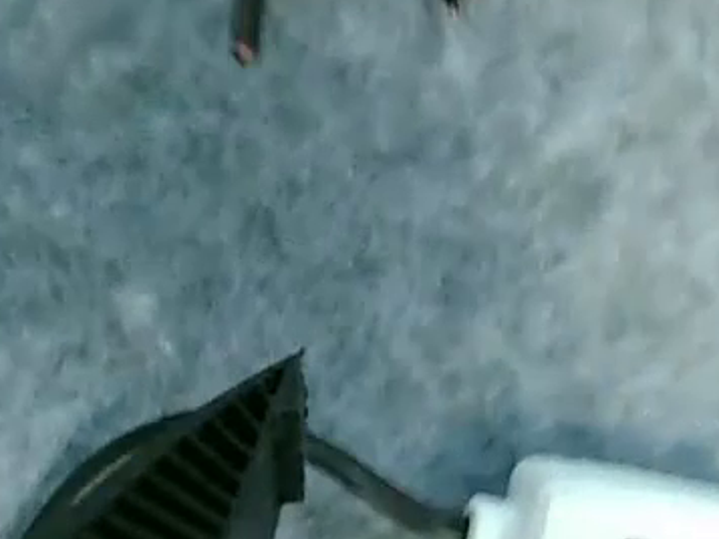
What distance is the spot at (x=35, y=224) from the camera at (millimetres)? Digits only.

215

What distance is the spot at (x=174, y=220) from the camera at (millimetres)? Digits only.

207

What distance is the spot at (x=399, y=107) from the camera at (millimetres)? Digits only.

200

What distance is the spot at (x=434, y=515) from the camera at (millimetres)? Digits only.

179

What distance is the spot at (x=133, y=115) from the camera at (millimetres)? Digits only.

214

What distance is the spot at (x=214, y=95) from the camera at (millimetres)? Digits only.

210

